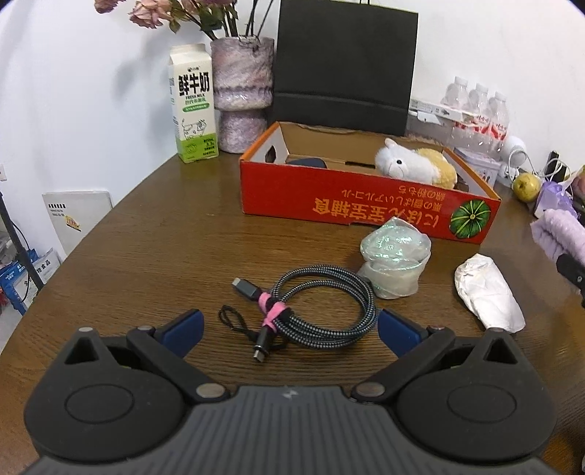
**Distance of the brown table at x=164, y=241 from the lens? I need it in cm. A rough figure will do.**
Around 29 centimeters

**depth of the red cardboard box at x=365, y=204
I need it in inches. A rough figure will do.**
Around 12 inches

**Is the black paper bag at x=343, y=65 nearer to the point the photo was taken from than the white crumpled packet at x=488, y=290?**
Nope

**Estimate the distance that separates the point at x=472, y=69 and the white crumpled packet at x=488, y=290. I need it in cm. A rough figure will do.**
Around 56 centimeters

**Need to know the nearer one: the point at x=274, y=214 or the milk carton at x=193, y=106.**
The point at x=274, y=214

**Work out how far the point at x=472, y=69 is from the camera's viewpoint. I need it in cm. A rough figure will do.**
Around 44 centimeters

